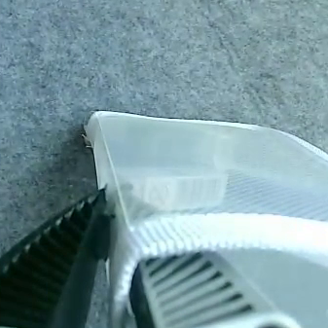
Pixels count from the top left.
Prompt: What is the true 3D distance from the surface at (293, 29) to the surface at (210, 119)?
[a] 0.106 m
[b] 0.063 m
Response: [a] 0.106 m

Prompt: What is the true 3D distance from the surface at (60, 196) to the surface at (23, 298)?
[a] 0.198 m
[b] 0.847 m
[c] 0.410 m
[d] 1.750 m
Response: [a] 0.198 m

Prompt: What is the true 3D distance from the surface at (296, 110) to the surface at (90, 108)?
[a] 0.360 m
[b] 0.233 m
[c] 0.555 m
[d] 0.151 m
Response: [d] 0.151 m

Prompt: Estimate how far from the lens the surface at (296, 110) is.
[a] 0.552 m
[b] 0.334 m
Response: [b] 0.334 m

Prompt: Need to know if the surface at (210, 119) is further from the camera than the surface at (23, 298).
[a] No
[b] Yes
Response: [b] Yes

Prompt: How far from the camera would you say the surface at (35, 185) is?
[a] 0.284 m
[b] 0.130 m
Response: [a] 0.284 m

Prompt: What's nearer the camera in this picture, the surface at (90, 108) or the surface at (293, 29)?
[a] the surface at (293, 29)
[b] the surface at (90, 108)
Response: [b] the surface at (90, 108)

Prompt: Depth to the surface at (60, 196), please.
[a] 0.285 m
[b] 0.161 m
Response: [a] 0.285 m

